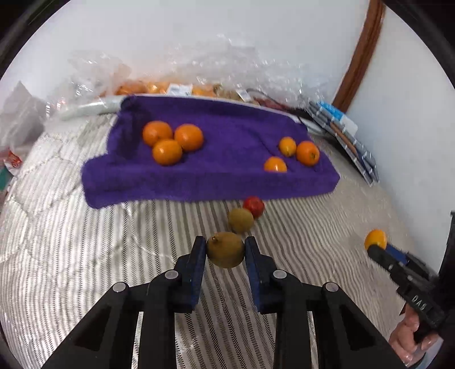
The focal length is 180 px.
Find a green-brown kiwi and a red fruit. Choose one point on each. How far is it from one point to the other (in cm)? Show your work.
Green-brown kiwi: at (241, 219), depth ≈ 16.9 cm
Red fruit: at (254, 206), depth ≈ 18.5 cm
Offset in the image plane ≈ 2.0 cm
Depth offset = 18.5 - 16.9 = 1.6 cm
Total distance = sqrt(offset in the image plane^2 + depth offset^2) = sqrt(2.0^2 + 1.6^2) = 2.6 cm
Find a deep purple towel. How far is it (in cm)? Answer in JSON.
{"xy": [216, 176], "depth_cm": 17.6}
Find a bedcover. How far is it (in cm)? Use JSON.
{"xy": [85, 270], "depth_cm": 11.0}
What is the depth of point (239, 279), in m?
0.145
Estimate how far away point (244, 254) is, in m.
0.110
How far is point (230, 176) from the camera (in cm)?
18.1
